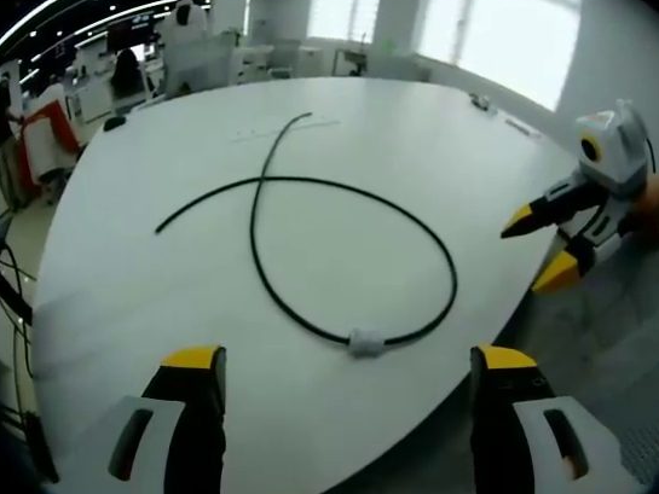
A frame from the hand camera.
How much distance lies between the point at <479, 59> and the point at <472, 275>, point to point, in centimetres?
257.1 centimetres

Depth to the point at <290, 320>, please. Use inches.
9.5 inches

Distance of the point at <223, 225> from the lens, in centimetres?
32.2 centimetres

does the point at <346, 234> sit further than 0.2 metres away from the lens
yep

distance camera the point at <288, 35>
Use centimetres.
360.4 centimetres

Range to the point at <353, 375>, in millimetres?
209 millimetres

